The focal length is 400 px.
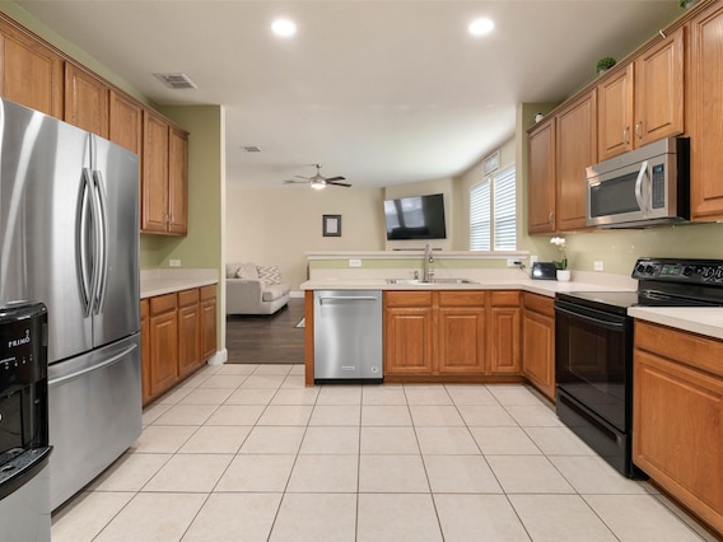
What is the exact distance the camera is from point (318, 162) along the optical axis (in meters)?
6.89

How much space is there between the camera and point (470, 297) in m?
3.41

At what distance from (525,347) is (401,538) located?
2.18 meters

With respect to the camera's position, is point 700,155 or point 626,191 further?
point 626,191

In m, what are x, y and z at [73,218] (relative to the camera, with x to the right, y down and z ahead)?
(-1.28, -0.23, 1.79)

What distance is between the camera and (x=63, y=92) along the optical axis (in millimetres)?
2554

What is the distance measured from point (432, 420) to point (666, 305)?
1.53 metres

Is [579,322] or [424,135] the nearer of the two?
[579,322]

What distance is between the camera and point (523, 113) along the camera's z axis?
4085mm

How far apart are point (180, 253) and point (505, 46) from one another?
3.54 metres

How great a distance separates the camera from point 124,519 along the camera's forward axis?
1.73 m

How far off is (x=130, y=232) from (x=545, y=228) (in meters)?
3.23

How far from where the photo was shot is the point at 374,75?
349 cm

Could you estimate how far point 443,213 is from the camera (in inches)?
316

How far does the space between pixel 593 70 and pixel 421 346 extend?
2721mm

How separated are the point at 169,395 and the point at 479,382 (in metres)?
2.61

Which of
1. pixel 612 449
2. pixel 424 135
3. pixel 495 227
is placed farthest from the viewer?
pixel 495 227

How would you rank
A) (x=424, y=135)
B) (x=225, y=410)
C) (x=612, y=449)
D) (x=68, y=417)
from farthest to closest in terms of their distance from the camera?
1. (x=424, y=135)
2. (x=225, y=410)
3. (x=612, y=449)
4. (x=68, y=417)

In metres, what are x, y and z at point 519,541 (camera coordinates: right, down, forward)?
(0.63, 1.07, 1.59)

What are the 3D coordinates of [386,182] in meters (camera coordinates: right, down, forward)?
(0.55, -1.94, 8.80)

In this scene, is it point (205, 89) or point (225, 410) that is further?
point (205, 89)

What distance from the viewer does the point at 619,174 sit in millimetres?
2469

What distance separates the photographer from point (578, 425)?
2460 millimetres
